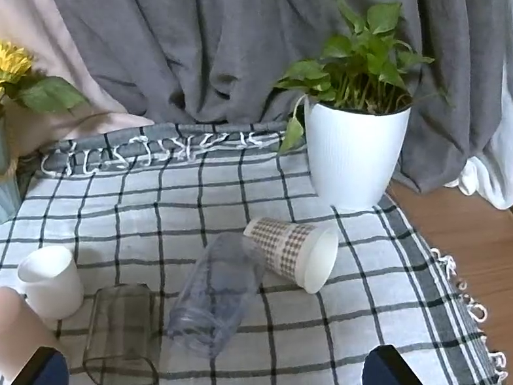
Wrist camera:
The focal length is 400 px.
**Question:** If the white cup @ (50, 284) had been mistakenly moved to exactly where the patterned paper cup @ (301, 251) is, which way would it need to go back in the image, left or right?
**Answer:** left

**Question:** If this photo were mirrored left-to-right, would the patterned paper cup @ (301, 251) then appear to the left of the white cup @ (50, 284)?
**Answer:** yes

